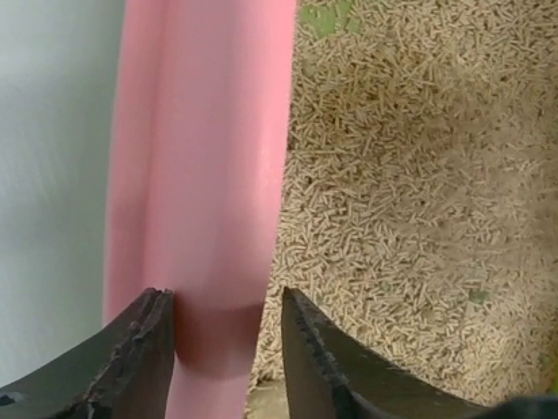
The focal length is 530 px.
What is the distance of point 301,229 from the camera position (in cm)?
25.6

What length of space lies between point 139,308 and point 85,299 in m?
0.141

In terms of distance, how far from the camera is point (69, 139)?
9.34 inches

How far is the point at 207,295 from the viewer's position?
0.129 meters

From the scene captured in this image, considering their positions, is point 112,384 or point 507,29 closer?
point 112,384

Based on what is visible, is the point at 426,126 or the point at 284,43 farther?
the point at 426,126

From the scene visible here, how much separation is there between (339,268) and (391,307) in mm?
39

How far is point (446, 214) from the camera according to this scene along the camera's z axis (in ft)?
0.882

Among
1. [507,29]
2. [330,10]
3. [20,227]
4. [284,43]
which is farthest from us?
[507,29]

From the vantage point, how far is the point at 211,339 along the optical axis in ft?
0.429

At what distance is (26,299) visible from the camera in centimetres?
23.6

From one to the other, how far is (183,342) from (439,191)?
0.174m

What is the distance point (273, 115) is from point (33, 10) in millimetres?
163

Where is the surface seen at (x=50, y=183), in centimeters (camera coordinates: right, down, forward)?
(-10.5, -1.2, 23.6)

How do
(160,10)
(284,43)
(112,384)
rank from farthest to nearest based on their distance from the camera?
(160,10), (284,43), (112,384)

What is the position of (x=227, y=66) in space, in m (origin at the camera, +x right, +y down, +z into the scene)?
(-0.012, -0.033, 0.124)

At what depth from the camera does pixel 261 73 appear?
0.405 feet

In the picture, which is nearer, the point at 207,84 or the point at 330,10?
the point at 207,84

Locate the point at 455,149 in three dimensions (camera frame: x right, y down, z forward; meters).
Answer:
(0.085, -0.029, 0.268)

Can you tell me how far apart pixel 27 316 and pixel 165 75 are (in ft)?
0.506

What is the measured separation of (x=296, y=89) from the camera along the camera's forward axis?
25.4 cm

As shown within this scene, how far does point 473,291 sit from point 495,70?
113mm

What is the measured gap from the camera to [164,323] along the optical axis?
12.2 centimetres
